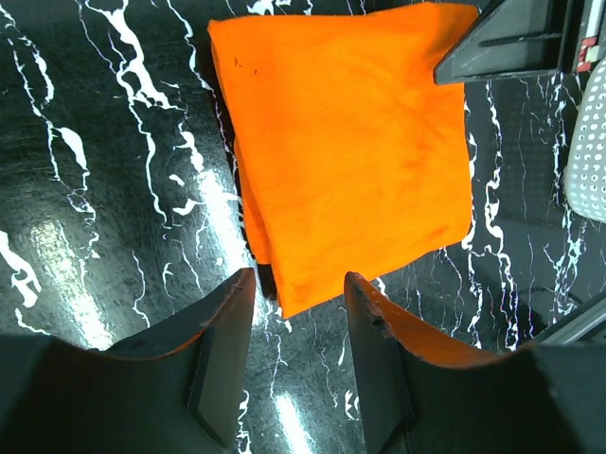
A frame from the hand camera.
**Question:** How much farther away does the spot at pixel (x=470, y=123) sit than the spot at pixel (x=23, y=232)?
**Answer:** approx. 14 centimetres

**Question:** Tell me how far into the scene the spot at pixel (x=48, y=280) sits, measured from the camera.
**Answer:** approx. 23 centimetres

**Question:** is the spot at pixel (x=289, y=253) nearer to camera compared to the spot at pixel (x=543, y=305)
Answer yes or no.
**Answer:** yes

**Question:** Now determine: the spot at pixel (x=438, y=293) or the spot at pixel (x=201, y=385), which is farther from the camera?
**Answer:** the spot at pixel (x=438, y=293)

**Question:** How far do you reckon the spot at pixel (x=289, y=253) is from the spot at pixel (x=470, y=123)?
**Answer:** approx. 24 centimetres

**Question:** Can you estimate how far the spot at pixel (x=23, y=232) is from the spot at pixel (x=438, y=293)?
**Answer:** approx. 36 centimetres

